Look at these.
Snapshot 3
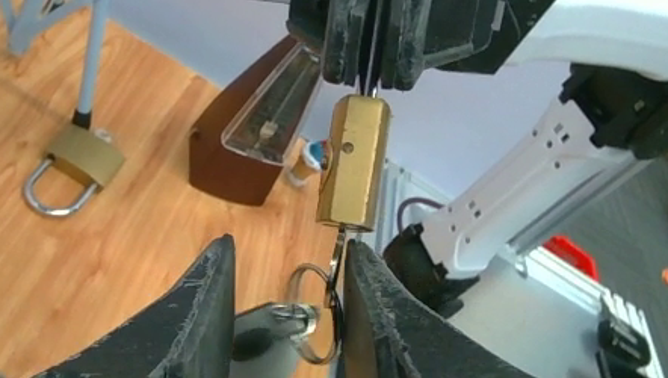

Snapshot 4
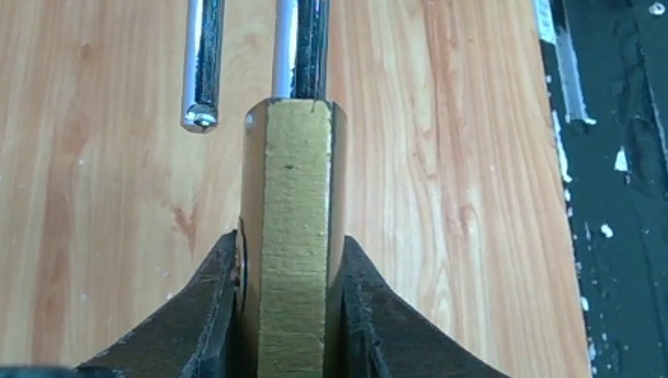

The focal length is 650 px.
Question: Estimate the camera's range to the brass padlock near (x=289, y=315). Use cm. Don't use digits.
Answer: nine centimetres

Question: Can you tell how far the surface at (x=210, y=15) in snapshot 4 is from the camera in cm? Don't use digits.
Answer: fourteen centimetres

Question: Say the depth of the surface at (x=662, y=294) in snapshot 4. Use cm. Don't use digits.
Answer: thirty-six centimetres

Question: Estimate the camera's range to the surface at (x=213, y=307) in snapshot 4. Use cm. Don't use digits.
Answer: ten centimetres

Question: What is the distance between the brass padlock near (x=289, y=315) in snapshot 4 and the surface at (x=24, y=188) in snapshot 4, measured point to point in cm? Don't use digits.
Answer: twenty-seven centimetres

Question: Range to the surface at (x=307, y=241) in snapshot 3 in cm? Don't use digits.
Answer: seventy-seven centimetres

